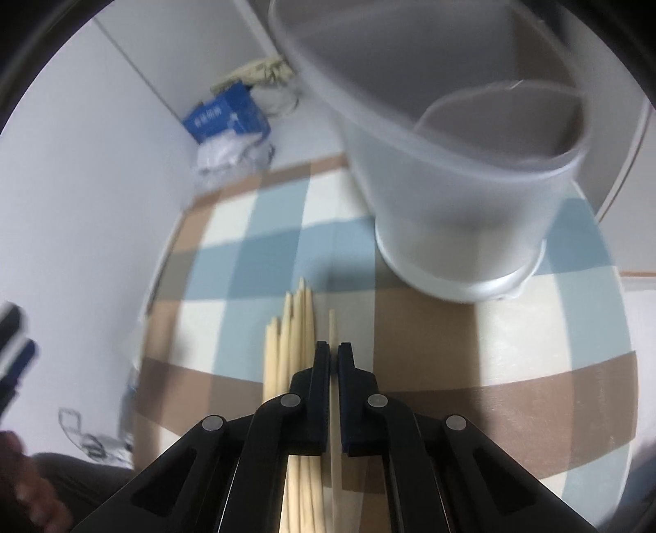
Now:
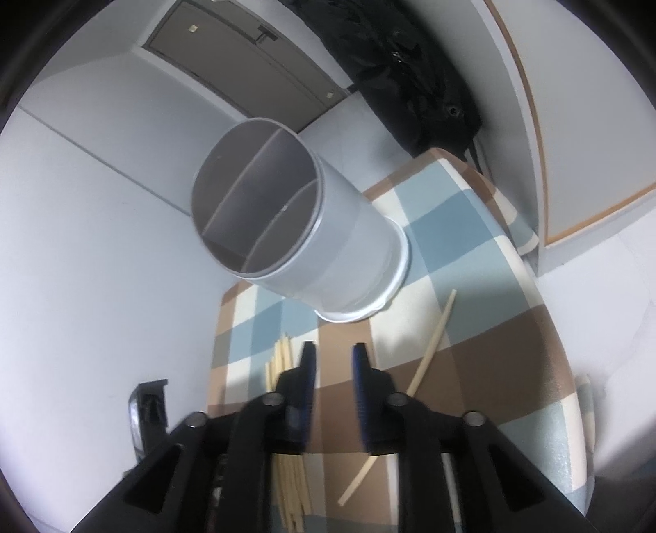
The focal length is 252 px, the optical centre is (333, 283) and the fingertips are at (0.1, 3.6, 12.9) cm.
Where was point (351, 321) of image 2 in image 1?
[444, 298]
